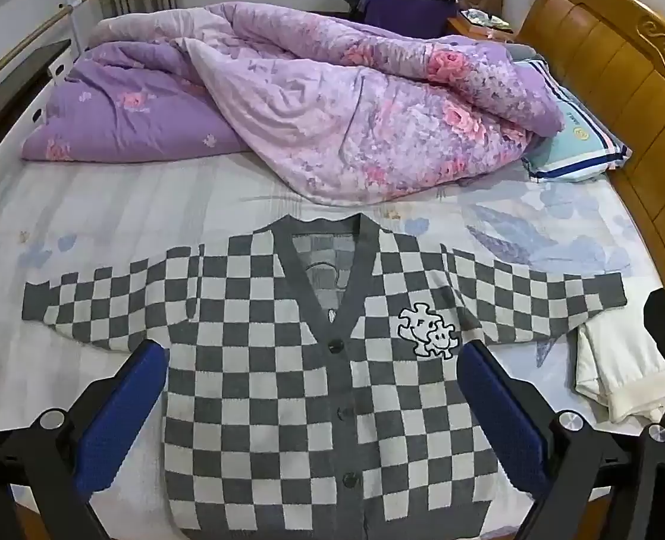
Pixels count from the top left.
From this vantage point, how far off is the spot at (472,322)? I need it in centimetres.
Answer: approx. 65.0 cm
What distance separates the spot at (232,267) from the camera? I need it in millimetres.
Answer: approx. 694 mm
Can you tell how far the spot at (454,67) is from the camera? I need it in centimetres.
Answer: approx. 76.5 cm
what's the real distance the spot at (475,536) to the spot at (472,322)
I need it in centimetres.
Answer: approx. 40.1 cm
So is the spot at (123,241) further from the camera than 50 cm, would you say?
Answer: yes
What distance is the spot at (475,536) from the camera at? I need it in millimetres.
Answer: approx. 466 mm
